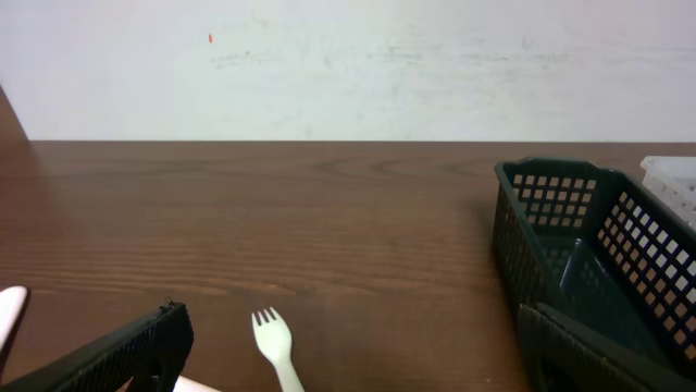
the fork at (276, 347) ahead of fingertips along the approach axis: 119 mm.
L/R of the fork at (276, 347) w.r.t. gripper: Left.
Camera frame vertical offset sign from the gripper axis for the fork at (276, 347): Down.
